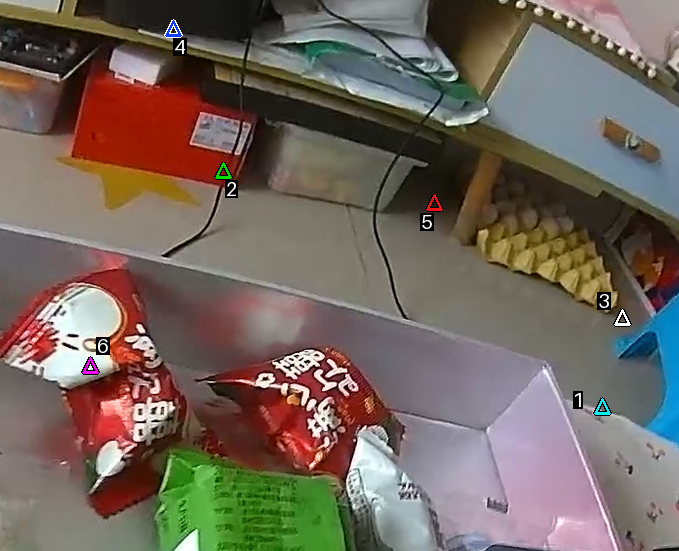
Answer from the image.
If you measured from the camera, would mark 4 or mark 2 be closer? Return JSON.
{"result": "mark 4"}
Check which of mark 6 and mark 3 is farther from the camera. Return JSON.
{"result": "mark 3"}
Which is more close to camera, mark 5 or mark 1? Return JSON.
{"result": "mark 1"}
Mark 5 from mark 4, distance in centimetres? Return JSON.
{"result_cm": 54.0}
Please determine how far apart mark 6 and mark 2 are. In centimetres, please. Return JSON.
{"result_cm": 78.3}
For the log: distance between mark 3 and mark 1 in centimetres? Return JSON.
{"result_cm": 28.1}
